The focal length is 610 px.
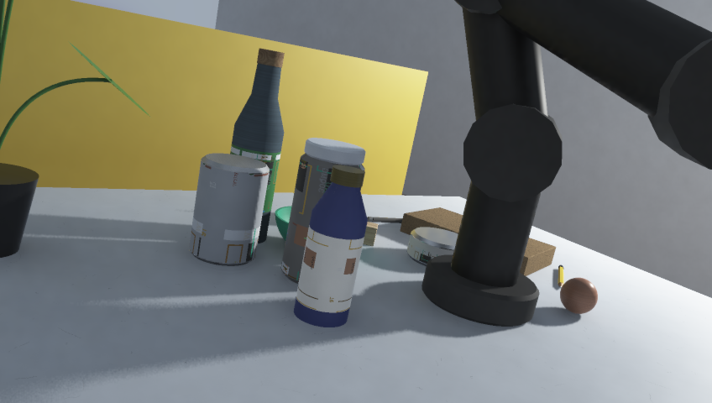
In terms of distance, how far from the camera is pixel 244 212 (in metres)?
0.648

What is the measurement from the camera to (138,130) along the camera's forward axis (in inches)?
41.20

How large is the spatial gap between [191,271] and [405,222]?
39.2cm

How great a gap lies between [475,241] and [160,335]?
336 millimetres

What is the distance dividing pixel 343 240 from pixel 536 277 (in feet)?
1.321

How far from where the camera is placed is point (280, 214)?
30.38 inches

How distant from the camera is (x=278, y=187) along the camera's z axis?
4.107 feet

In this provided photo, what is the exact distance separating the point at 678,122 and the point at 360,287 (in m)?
0.367

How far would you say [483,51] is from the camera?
2.047 feet

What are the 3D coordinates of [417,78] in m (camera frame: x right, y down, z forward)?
(0.140, -0.280, 1.389)

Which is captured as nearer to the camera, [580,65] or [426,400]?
[426,400]

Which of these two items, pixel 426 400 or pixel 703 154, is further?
pixel 426 400

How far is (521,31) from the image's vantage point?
591 mm

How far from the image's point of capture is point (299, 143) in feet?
4.103

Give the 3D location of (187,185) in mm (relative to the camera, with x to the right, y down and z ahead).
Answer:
(-312, -30, 1131)

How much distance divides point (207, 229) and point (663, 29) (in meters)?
0.461

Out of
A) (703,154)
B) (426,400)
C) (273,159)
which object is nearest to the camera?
(703,154)

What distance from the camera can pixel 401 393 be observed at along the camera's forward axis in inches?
18.67

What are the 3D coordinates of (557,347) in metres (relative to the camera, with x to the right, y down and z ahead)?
(0.204, 0.148, 0.621)

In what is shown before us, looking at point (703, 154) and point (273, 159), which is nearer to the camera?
point (703, 154)

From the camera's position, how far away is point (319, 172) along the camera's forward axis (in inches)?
24.24

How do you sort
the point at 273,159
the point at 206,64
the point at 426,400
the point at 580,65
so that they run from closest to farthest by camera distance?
the point at 426,400 < the point at 580,65 < the point at 273,159 < the point at 206,64

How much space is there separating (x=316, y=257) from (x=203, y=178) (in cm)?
17.4
